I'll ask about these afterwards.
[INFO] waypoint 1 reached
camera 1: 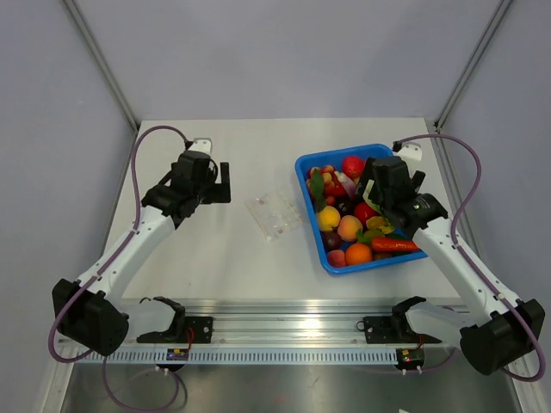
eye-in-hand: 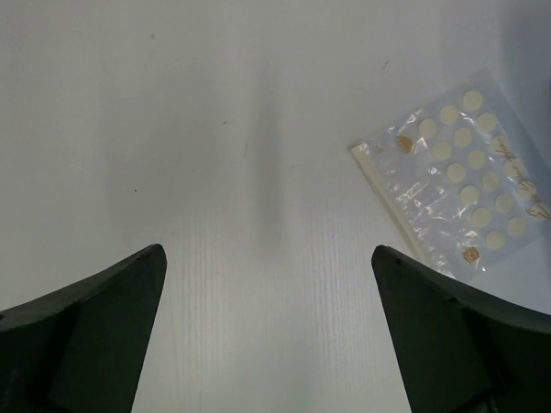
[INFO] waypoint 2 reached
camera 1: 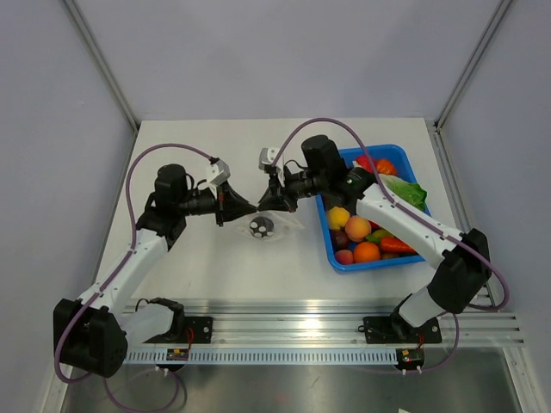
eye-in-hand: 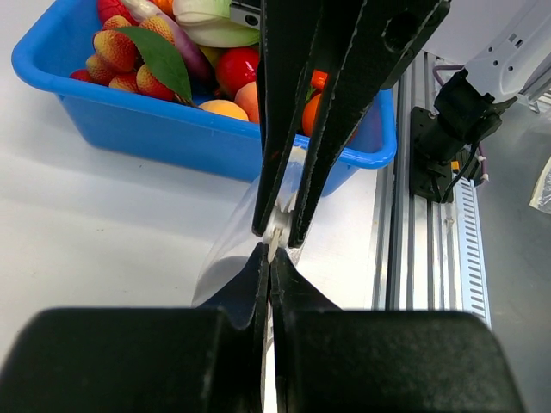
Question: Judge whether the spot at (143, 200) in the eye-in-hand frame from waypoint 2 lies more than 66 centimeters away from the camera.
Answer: No.

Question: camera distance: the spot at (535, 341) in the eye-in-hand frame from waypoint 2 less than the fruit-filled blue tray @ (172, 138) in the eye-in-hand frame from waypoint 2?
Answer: No.

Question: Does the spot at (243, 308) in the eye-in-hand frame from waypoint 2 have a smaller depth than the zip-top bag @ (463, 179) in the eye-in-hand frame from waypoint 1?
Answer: Yes.

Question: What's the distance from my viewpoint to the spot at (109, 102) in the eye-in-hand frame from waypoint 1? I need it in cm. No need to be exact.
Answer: 34 centimeters.

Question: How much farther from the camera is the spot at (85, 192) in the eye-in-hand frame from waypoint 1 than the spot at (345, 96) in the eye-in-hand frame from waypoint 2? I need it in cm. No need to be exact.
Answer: 23 centimeters.

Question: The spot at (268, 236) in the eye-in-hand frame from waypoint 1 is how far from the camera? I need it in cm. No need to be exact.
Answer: 34 centimeters.

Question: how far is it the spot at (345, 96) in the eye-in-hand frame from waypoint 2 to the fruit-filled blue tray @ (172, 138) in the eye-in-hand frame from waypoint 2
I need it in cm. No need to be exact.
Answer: 31 centimeters.

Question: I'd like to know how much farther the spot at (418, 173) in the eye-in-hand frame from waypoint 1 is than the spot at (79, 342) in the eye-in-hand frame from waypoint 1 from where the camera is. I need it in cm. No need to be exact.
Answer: 25 centimeters.

